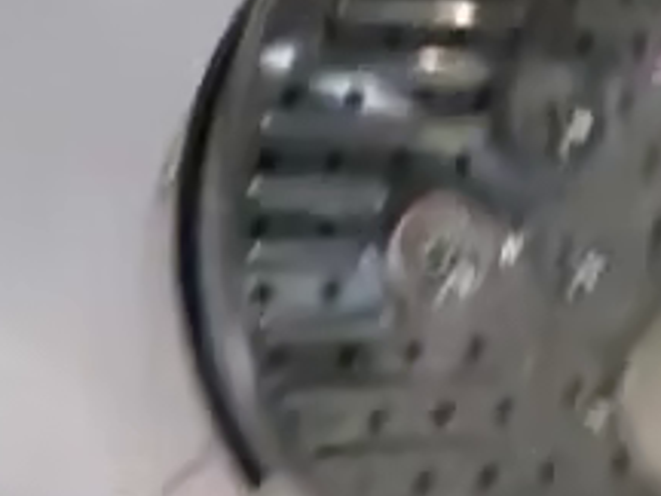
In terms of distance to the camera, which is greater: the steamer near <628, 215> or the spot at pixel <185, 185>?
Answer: I think the steamer near <628, 215>.
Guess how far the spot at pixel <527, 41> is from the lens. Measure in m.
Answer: Close to 0.390 m.
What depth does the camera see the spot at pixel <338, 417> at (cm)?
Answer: The spot at pixel <338, 417> sits about 34.7 cm away.
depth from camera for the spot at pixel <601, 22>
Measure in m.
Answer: Somewhere near 0.402 m.
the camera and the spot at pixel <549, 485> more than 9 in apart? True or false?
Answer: true
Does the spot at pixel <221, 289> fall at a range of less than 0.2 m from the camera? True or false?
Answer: false
